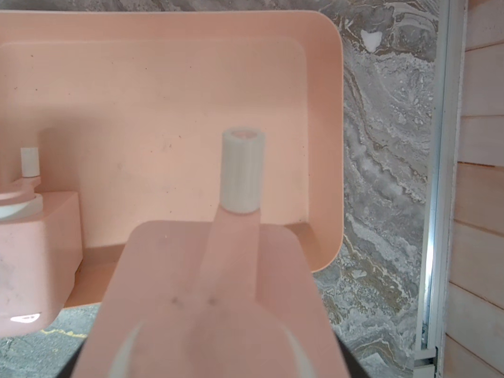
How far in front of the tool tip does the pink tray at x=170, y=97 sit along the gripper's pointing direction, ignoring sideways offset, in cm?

about 18.9 cm

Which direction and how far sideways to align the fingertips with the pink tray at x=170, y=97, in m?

0.036 m to the left

